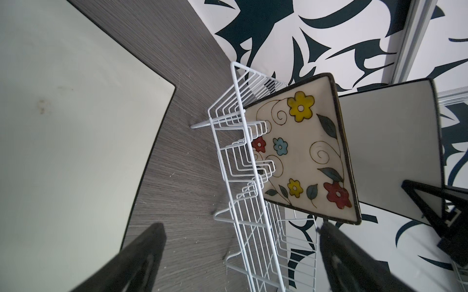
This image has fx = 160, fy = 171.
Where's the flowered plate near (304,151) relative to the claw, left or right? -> Right.
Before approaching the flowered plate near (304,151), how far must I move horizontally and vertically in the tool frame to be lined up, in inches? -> Right 4.5 inches, down 2.3 inches.
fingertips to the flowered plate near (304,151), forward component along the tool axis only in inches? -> 7.2 inches.
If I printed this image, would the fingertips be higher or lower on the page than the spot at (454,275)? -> Higher.
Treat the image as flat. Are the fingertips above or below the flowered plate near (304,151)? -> Below.
